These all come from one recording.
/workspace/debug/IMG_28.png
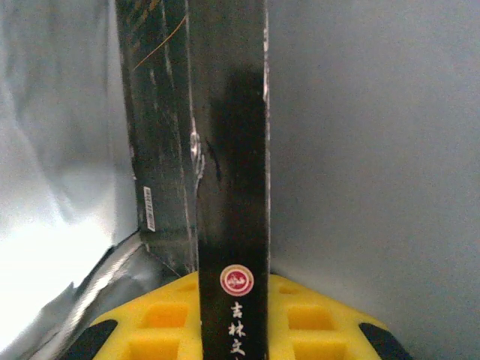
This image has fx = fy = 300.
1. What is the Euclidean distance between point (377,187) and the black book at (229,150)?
1.3 in
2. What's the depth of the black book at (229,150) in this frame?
2.0 in
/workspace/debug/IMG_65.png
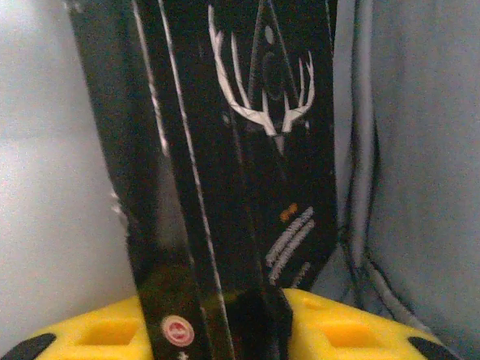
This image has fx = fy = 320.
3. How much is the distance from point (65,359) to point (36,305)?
0.7 in
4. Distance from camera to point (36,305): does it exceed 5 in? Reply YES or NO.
NO
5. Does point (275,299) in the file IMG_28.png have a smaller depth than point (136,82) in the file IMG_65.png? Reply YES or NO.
NO
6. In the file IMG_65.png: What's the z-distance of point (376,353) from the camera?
2.3 in
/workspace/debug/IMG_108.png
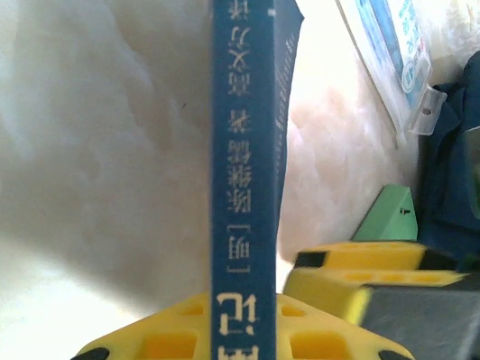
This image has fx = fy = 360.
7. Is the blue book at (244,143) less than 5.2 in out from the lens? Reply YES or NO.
YES
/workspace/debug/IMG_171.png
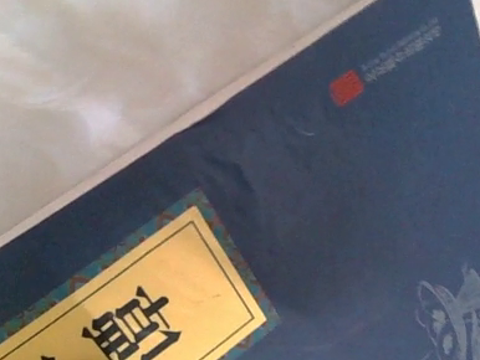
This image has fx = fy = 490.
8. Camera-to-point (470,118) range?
5.2 in
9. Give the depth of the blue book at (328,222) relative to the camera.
4.5 in
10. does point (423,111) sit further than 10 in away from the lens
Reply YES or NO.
NO
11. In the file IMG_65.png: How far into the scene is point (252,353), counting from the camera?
2.6 in
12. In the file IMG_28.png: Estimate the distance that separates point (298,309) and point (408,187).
1.5 in
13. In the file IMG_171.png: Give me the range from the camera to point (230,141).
4.0 in
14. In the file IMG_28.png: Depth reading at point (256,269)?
2.0 in
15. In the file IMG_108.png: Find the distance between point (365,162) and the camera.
9.3 in
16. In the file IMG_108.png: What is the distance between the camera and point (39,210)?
4.4 in
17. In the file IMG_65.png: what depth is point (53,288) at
2.7 in
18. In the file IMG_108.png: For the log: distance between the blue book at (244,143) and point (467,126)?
10.7 in
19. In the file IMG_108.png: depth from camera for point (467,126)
10.5 in
